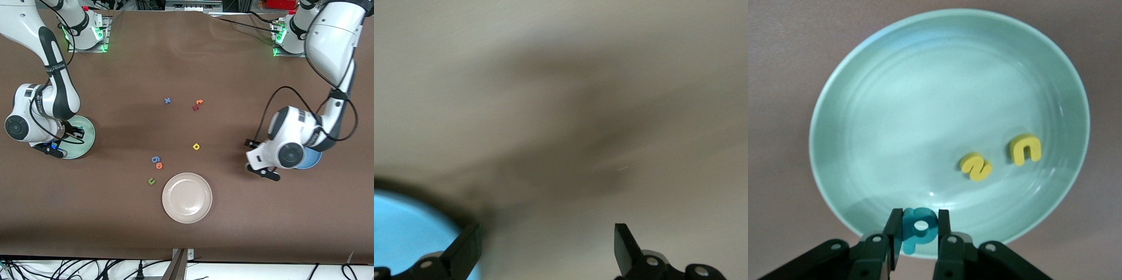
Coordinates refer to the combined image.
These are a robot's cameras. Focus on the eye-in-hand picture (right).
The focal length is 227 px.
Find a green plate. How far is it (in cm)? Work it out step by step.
Pixel: (895, 104)
Opposite edges: (812, 114), (1088, 137)
Size in pixels = sqrt((1088 - 812)^2 + (137 - 114)^2) = 277 px
Real size ≈ 18.8 cm
Depth = focal length * real size / size in pixels = 227 * 18.8 / 277 = 15.4 cm
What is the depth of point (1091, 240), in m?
0.254
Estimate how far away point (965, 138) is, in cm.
18.1
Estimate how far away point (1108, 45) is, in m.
0.162
